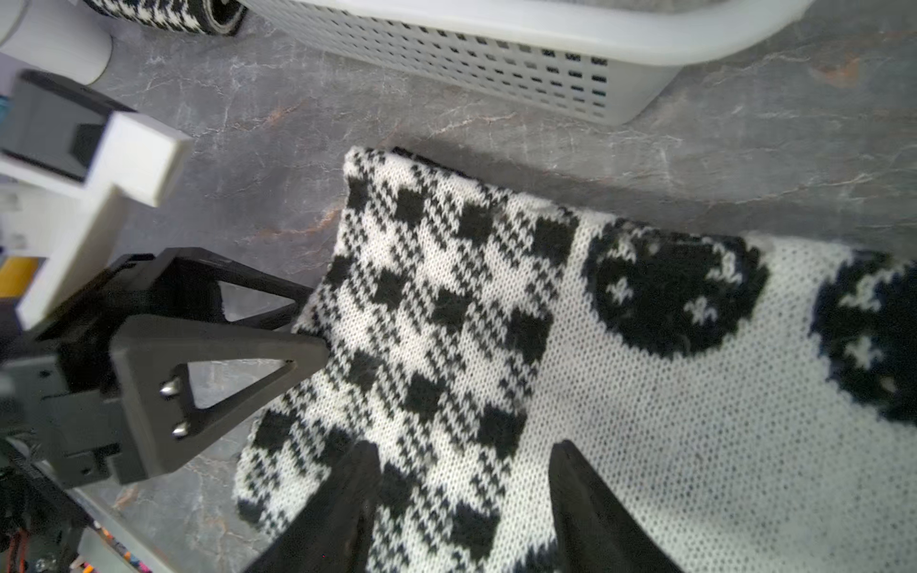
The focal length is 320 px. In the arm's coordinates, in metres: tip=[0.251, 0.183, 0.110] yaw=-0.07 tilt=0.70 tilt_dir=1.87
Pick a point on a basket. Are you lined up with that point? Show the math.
Basket: pixel (501, 62)
Where the gripper would land, going straight down: (494, 423)
Offset right in the picture ≈ 0.010 m
Offset up in the picture ≈ 0.159 m
Picture right, in the arm's axes = (cos(yaw), sin(yaw)) = (cos(-0.07), sin(-0.07)) = (0.998, -0.070)
Picture up, in the arm's axes = (-sin(yaw), cos(yaw)) = (0.070, 0.998)
Move = offset right × picture right + offset up × picture up = 0.010 × (0.998, -0.070) + 0.159 × (0.070, 0.998) = (0.021, 0.158) m
Target = tip + move = (0.251, 0.183) + (0.021, 0.158) = (0.272, 0.341) m
Distance to move = √(0.021² + 0.158²) = 0.159 m
Lined up (within 0.02 m)? 0.159 ≥ 0.02, so no
